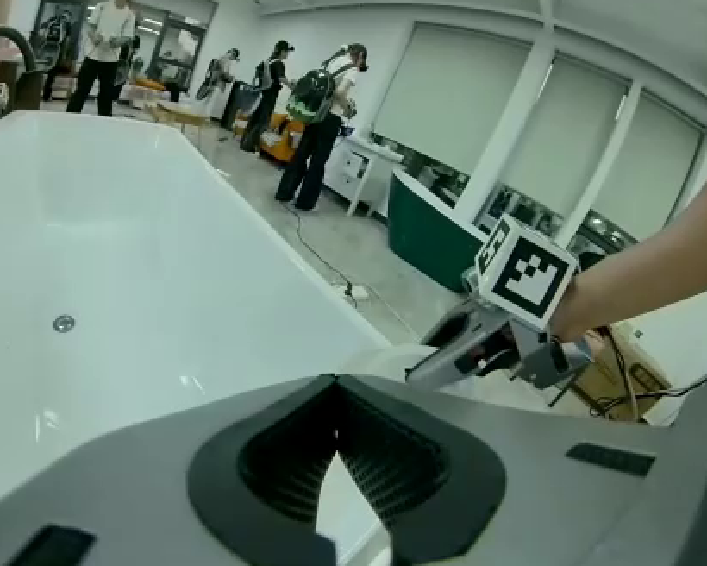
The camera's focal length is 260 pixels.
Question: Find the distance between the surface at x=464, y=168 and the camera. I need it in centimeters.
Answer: About 249 cm from the camera.

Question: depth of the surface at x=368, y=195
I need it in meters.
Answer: Depth: 2.72 m.

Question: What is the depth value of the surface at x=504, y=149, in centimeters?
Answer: It's about 208 cm away.

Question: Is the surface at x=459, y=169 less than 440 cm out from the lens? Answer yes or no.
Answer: Yes

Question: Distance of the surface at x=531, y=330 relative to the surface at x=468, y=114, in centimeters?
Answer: 296 cm or so.

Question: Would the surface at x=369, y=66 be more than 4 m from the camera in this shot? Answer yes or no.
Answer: No

